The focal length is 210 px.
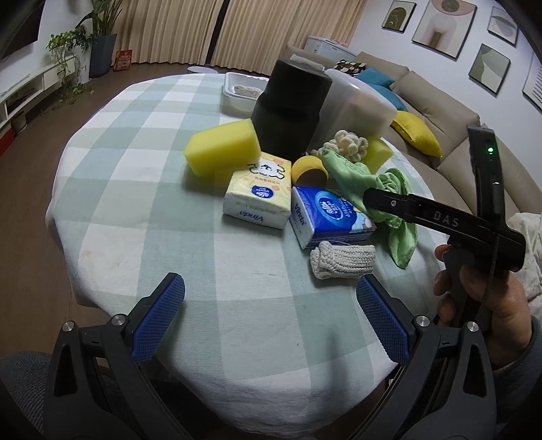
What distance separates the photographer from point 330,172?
0.184 m

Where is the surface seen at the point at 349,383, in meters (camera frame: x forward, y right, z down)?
(0.104, 0.057, 0.118)

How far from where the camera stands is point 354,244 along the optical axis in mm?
190

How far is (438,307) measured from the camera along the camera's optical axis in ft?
0.550

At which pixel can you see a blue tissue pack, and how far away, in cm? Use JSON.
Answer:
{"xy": [330, 215], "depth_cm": 16.7}

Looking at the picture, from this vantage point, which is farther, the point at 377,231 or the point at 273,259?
the point at 377,231

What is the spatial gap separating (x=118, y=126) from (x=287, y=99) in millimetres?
219

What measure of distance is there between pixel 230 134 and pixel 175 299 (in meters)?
0.133

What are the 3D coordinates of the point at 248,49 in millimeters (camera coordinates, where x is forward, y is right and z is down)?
(2085, -275, -2185)

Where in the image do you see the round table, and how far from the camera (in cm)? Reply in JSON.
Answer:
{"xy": [135, 189], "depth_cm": 15.6}

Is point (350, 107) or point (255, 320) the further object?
point (350, 107)

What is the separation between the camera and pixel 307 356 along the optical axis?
0.112 metres

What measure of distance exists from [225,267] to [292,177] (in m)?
0.102

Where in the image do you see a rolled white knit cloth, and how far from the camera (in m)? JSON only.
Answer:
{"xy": [342, 259], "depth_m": 0.150}

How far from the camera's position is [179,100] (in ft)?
0.960

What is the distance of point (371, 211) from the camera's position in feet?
0.583

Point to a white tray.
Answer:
(242,91)

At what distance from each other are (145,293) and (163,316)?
0.039 metres

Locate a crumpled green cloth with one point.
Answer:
(393, 189)

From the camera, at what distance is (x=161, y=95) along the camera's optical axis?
0.954ft

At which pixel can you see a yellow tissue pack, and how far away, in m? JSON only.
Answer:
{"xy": [261, 191], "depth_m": 0.160}

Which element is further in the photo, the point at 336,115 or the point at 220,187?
the point at 336,115

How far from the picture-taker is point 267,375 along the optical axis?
0.325ft
